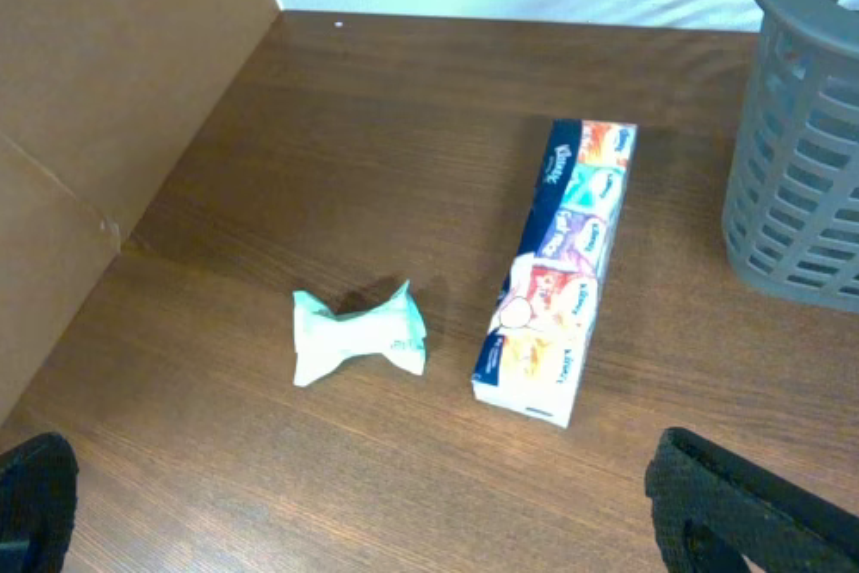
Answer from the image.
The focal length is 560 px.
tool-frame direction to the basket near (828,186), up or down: down
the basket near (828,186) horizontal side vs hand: right
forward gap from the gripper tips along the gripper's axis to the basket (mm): 220
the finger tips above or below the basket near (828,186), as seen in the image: below
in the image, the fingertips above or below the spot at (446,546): above
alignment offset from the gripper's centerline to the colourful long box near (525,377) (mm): right: 105; down: 179
